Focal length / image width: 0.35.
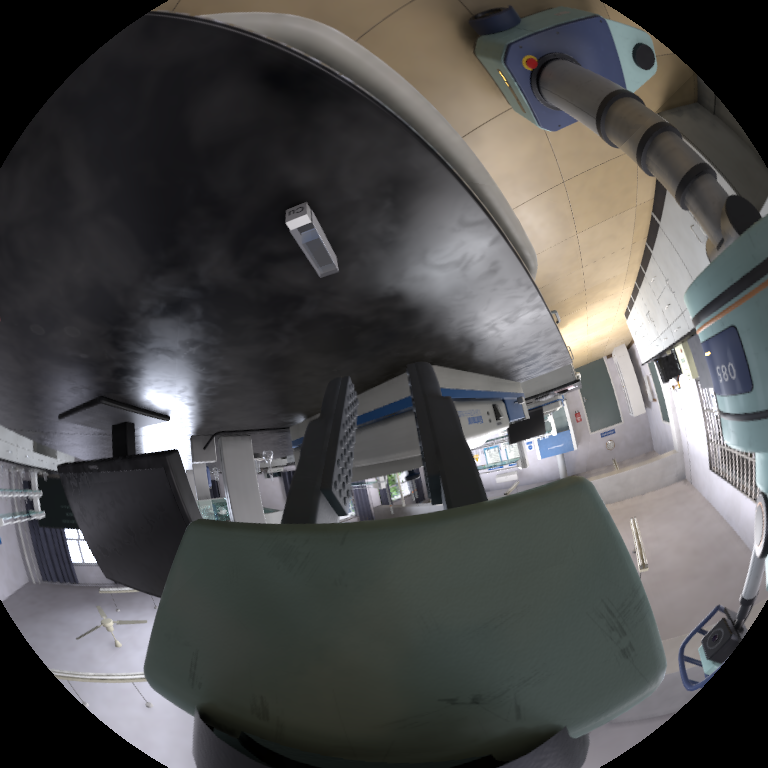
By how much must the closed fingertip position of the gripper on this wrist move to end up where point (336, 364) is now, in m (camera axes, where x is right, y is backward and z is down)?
(-0.061, -0.211, -0.017)

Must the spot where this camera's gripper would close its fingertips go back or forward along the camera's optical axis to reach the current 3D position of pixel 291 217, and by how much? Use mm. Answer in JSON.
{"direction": "back", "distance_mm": 26}

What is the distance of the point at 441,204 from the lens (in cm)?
12.9

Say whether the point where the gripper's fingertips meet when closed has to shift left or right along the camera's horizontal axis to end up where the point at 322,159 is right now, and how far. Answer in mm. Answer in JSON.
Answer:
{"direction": "left", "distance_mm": 27}

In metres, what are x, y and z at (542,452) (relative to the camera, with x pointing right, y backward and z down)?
(4.668, -6.680, 2.017)

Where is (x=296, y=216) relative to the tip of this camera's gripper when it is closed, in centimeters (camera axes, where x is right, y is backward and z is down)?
(-4.2, 2.6, -7.4)

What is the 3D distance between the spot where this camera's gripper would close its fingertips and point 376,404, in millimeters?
306

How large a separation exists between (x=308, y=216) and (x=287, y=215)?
1.2 cm

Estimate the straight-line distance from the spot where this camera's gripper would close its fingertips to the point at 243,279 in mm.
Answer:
113

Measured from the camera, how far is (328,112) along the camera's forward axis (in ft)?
0.214

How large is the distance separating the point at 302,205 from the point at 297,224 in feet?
0.037

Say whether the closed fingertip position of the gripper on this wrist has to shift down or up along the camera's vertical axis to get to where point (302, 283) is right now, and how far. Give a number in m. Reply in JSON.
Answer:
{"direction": "up", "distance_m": 0.063}

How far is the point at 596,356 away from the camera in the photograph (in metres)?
5.651

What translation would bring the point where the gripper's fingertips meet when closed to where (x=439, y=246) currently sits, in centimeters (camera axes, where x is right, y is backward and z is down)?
(4.0, -3.2, -8.7)

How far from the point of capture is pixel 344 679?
18mm

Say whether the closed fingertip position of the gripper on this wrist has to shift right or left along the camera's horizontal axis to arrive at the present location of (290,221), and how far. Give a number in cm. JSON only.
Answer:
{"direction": "left", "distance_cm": 4.5}

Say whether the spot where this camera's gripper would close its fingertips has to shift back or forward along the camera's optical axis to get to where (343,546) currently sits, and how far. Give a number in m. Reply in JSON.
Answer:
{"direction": "back", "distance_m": 0.098}

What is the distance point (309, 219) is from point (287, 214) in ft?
0.043

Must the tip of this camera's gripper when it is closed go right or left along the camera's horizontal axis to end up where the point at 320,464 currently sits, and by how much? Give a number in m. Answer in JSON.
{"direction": "left", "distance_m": 0.017}

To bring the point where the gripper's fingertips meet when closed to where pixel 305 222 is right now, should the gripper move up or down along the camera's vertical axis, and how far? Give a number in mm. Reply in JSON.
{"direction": "up", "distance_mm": 72}
